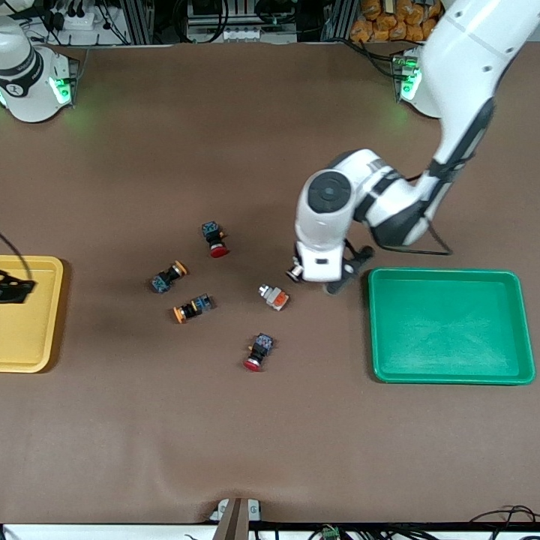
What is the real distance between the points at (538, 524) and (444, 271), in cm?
52.5
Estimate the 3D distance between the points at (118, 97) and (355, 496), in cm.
110.5
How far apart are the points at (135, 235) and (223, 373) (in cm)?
39.0
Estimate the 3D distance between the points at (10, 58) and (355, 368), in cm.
102.6
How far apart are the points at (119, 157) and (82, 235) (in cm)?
22.5
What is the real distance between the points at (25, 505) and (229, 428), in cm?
42.6
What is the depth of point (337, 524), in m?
0.947
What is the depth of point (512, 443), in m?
0.991
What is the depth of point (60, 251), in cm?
115.4
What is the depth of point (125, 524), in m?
0.958
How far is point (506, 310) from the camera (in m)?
1.080
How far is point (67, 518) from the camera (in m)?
0.954
